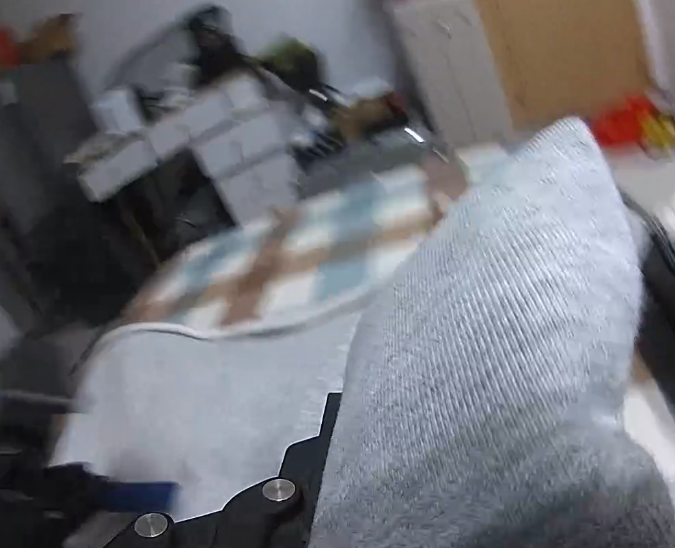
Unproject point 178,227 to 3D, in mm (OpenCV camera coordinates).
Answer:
(-706, -211, 1776)

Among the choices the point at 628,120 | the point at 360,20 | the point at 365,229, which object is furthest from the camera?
the point at 360,20

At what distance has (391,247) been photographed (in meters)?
0.45

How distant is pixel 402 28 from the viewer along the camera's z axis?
3.795 ft

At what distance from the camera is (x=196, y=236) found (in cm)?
179.2

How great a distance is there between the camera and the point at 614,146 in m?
1.22

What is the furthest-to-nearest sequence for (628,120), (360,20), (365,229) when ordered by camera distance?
(360,20)
(628,120)
(365,229)

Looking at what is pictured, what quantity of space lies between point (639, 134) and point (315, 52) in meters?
1.22

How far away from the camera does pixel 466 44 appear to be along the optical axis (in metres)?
1.15

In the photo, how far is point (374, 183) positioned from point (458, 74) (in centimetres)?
81.5

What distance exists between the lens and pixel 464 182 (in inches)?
20.61

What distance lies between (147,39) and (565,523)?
2125 millimetres

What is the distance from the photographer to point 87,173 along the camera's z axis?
150.7 cm

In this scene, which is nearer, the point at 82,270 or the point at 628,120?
the point at 628,120

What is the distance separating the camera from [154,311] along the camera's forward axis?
0.59m

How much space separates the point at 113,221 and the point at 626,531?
2.04 m

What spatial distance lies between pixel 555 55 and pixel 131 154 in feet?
5.87

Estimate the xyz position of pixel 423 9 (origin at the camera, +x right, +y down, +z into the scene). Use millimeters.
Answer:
(248, -827, 1110)

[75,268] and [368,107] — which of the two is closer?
[368,107]

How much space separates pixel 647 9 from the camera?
121.3 cm

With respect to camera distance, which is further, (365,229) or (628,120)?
(628,120)

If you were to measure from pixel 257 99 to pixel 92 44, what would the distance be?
108.1cm

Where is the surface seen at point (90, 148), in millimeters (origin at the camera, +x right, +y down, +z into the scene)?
(-1078, -549, 1549)
